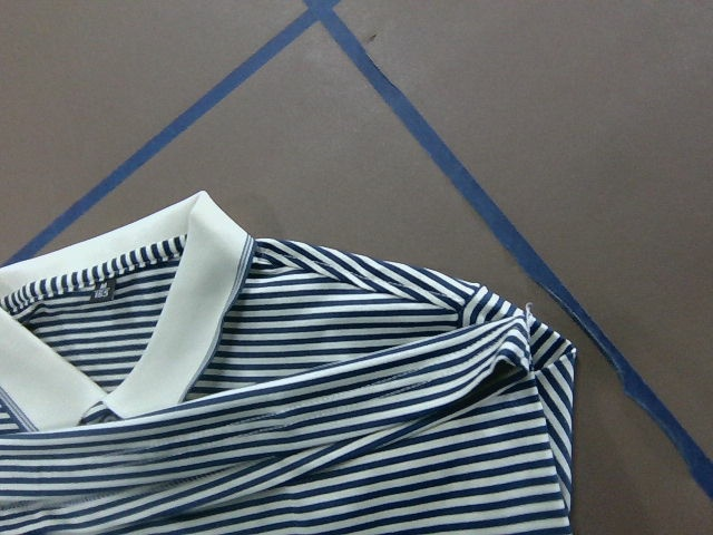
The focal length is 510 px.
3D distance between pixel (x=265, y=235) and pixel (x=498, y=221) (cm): 12.4
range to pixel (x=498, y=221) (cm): 25.3
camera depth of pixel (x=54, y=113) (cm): 33.6
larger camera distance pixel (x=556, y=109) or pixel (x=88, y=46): pixel (x=88, y=46)
